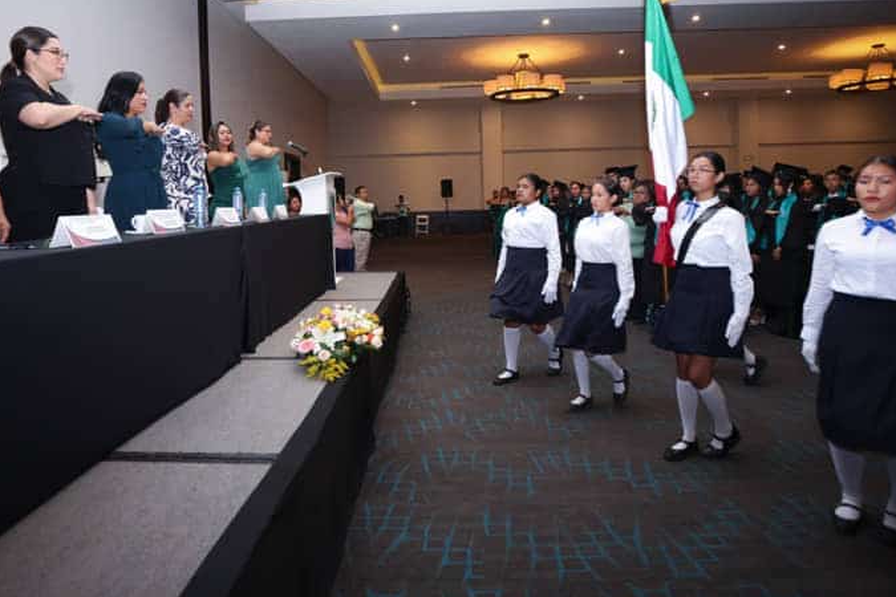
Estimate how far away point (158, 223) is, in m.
2.60
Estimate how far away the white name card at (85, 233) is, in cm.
197.1
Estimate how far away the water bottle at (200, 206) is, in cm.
333.4
